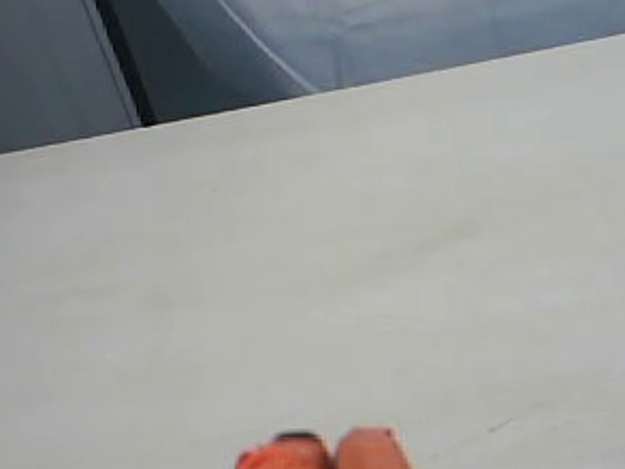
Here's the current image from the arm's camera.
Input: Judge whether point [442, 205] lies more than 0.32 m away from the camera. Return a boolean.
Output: true
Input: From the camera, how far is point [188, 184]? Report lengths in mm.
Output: 658 mm
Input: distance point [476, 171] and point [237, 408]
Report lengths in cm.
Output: 21.3 cm
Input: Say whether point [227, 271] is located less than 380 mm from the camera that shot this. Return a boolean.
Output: false
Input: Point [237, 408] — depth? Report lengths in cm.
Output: 45.0 cm
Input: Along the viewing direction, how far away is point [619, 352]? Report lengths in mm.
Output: 424 mm
